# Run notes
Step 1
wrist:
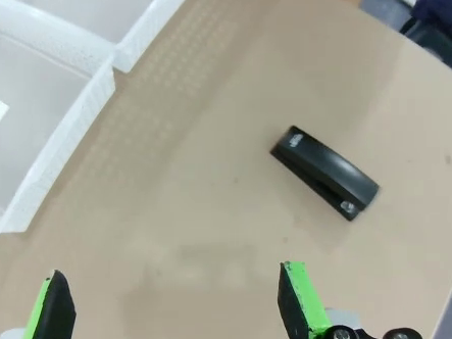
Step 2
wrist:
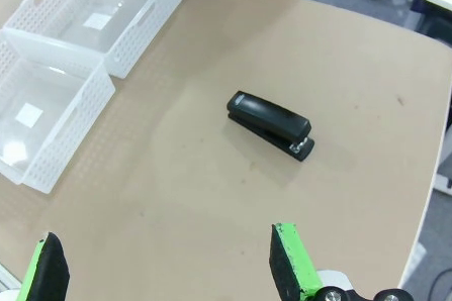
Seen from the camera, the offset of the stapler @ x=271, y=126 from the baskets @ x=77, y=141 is 266 millimeters to the right, 16 millimeters up and 93 millimeters back.
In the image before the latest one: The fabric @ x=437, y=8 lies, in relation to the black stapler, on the right side of it in the image.
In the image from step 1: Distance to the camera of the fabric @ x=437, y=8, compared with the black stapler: farther.
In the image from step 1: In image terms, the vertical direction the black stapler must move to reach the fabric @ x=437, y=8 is up.
